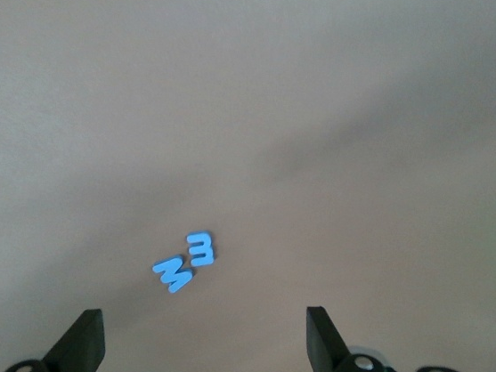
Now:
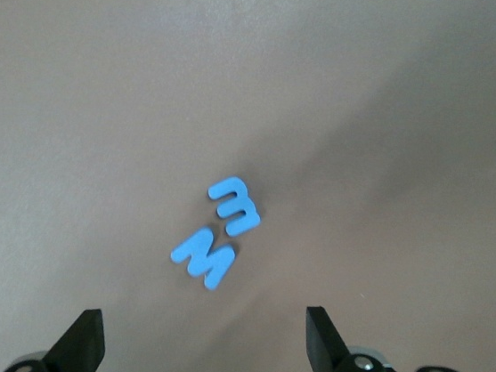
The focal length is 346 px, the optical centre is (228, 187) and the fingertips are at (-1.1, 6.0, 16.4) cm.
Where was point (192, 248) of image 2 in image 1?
[167, 266]
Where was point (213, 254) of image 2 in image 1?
[179, 273]
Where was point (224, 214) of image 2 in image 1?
[192, 253]
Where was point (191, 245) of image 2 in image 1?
[167, 264]
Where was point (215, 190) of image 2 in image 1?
[191, 237]
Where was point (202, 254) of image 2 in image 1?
[172, 272]
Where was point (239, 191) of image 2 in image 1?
[205, 242]
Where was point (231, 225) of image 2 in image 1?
[194, 260]
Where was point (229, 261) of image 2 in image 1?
[187, 279]
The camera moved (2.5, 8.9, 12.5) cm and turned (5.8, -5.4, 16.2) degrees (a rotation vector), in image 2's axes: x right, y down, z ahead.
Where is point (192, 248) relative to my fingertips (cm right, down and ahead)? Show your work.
Same point in image 1: (167, 266)
Lens distortion: small
With the camera's turn undone = (167, 266) rotated by (-5.8, 5.4, -16.2) degrees = (228, 312)
Shift in y = 312 - 248 = 64 px
Pixels from centre = 312 - 187 = 125 px
Depth = (focal length * move down - pixels from centre * move ahead) / shift = (346 * 8.9 - 125 * 12.5) / 64 = (3079.4 - 1562.5) / 64 = 1516.9 / 64 = 23.7 cm
Right of the camera = (x - centre x) * depth / focal length = (192 - 228) * 23.7 / 346 = -2.5 cm
Down from the camera = (y - centre y) * depth / focal length = (248 - 187) * 23.7 / 346 = 4.2 cm
From the fingertips = (right, down, depth) - fingertips = (-2.5, 4.2, 23.7) - (-1.1, 6.0, 16.4) = (-1.4, -1.8, 7.3) cm
Between the fingers? no
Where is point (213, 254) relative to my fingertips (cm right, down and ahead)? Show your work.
Same point in image 1: (179, 273)
Lens distortion: small
With the camera's turn undone = (179, 273) rotated by (-5.8, 5.4, -16.2) degrees = (242, 316)
Shift in y = 316 - 254 = 62 px
Pixels from centre = 316 - 187 = 129 px
Depth = (focal length * move down - pixels from centre * move ahead) / shift = (346 * 8.9 - 129 * 12.5) / 62 = (3079.4 - 1612.5) / 62 = 1466.9 / 62 = 23.7 cm
Right of the camera = (x - centre x) * depth / focal length = (213 - 228) * 23.7 / 346 = -1.0 cm
Down from the camera = (y - centre y) * depth / focal length = (254 - 187) * 23.7 / 346 = 4.6 cm
From the fingertips = (right, down, depth) - fingertips = (-1.0, 4.6, 23.7) - (-1.1, 6.0, 16.4) = (0.1, -1.4, 7.3) cm
Between the fingers? no
